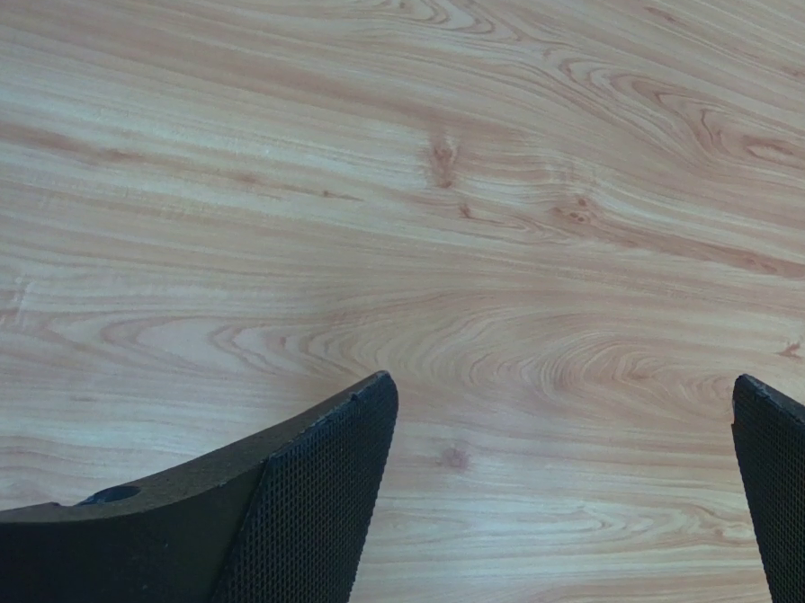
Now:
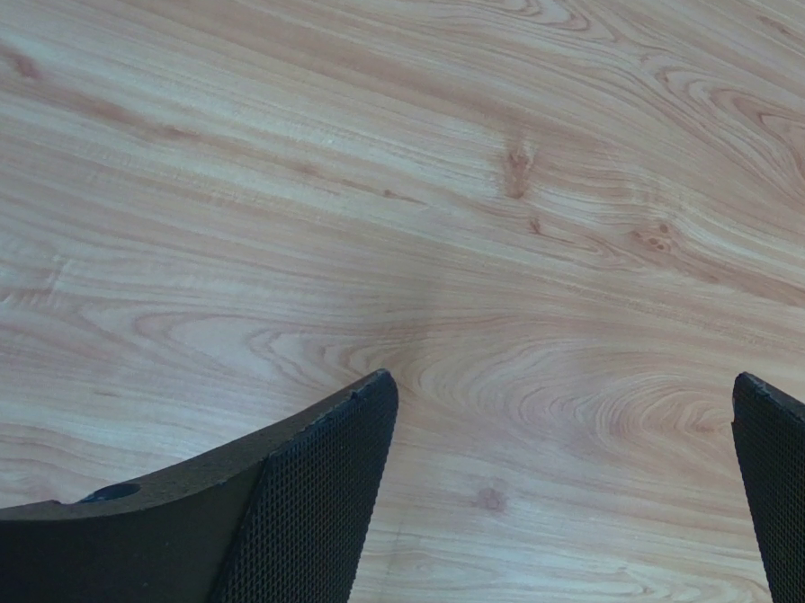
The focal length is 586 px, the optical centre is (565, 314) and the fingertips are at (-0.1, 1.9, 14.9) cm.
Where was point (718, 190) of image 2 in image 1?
[626, 165]
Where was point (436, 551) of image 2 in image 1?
[410, 509]
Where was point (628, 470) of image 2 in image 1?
[575, 420]
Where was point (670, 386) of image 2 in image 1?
[605, 342]
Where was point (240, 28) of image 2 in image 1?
[169, 55]
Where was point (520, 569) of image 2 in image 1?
[488, 517]
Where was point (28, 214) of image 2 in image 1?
out of view
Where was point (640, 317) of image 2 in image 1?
[570, 283]
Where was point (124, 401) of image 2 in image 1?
[101, 404]
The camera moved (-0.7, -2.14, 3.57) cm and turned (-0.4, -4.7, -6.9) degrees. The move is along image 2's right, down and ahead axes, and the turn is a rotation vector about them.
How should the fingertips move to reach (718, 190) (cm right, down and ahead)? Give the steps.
Match in image 1: (626, 165)
Lens distortion: small
With the camera's turn undone = (626, 165) rotated by (0.4, 4.7, 6.9) degrees = (693, 170)
Disparity in x = 693 - 718 = -25 px
Pixels from centre = 693 - 565 = 128 px
Depth = (focal length · move right - pixels from centre · move ahead) / disparity = (586 · (-0.7) - 128 · 3.57) / (-25) = (-410.2 - 456.96) / (-25) = -867.16 / (-25) = 34.7 cm
Right of the camera = (x - centre x) · depth / focal length = (718 - 565) · 34.7 / 586 = 9.1 cm
Down from the camera = (y - centre y) · depth / focal length = (190 - 314) · 34.7 / 586 = -7.3 cm
Offset = (right, down, depth) - fingertips = (9.1, -7.3, 34.7) - (-0.1, 1.9, 14.9) = (9.2, -9.2, 19.8) cm
Between the fingers? no
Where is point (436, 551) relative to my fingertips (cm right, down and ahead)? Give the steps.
Match in image 1: (410, 509)
Lens distortion: small
With the camera's turn undone = (410, 509) rotated by (0.4, 4.7, 6.9) degrees = (439, 484)
Disparity in y = 484 - 551 = -67 px
Pixels from centre = 484 - 314 = 170 px
Depth = (focal length · move down - pixels from centre · move ahead) / disparity = (586 · (-2.14) - 170 · 3.57) / (-67) = (-1254.04 - 606.9) / (-67) = -1860.94 / (-67) = 27.8 cm
Right of the camera = (x - centre x) · depth / focal length = (436 - 565) · 27.8 / 586 = -6.1 cm
Down from the camera = (y - centre y) · depth / focal length = (551 - 314) · 27.8 / 586 = 11.2 cm
Offset = (right, down, depth) - fingertips = (-6.1, 11.2, 27.8) - (-0.1, 1.9, 14.9) = (-6.0, 9.3, 12.9) cm
Between the fingers? no
